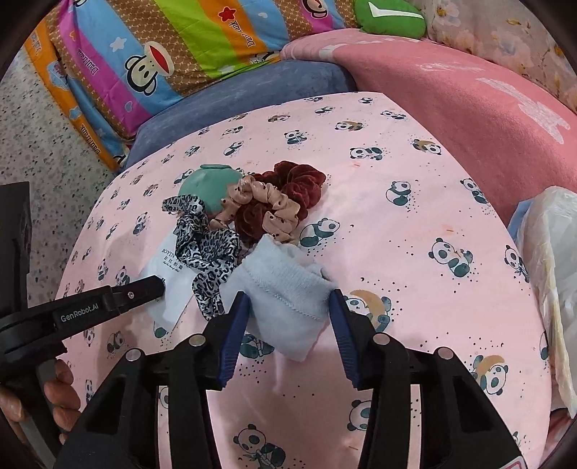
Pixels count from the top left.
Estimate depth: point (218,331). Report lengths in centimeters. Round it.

The depth is 8 centimeters.

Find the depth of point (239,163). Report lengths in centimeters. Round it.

The depth is 25 centimeters.

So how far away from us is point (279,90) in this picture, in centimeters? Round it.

Somewhere near 51 centimeters.

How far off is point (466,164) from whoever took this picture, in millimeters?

Around 301 millimeters.

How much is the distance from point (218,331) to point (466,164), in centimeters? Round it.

Approximately 46 centimeters.

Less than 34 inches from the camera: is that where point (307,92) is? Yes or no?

yes

